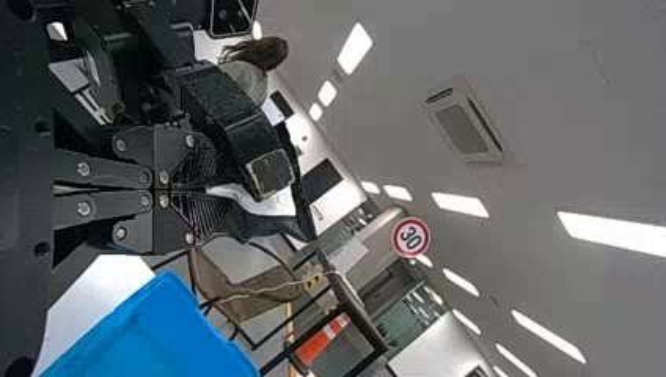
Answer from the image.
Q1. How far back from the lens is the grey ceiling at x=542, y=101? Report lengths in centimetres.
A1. ~234.8 centimetres

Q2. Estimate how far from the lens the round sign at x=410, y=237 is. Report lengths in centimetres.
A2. ~380.4 centimetres

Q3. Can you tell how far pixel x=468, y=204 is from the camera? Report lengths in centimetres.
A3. ~423.4 centimetres

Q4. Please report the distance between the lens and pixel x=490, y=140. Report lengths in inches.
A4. ~121.9 inches

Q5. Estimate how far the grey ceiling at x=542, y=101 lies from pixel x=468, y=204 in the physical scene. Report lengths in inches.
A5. ~81.4 inches

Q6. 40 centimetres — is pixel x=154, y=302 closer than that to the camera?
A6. no

